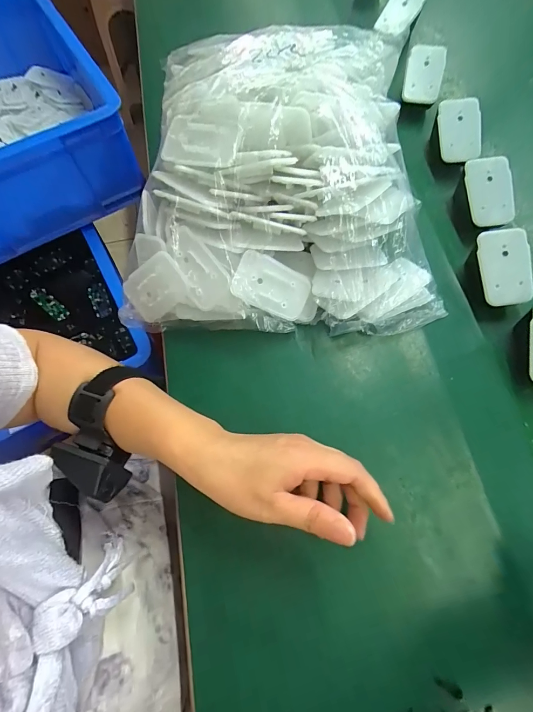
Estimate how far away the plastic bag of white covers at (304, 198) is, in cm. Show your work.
Edges: (122, 310), (445, 310)
Physical span ≈ 30.3 cm
Span in the image = 445 − 122 = 323 px
Focal length ≈ 340 px
Distance = focal length × physical span ÷ span in the image = 340 × 30.3 ÷ 323 = 31.9 cm
